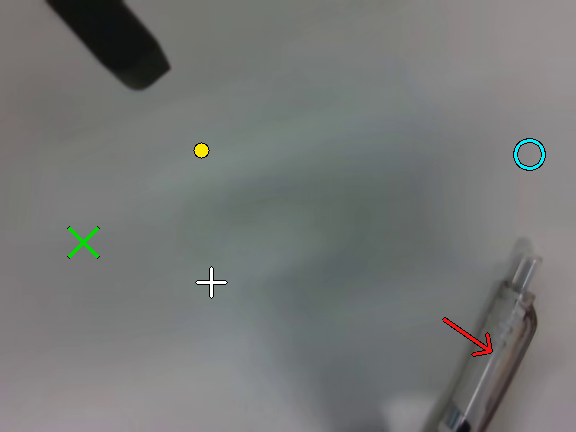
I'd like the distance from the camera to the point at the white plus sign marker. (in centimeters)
18.5 centimetres
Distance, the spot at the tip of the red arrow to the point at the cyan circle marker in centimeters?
6.7 centimetres
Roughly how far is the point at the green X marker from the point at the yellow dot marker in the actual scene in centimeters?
5.1 centimetres
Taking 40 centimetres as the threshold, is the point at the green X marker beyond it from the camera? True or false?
false
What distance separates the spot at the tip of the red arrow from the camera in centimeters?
18.3 centimetres
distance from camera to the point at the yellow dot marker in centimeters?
18.5 centimetres
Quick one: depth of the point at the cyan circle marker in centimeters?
18.2 centimetres
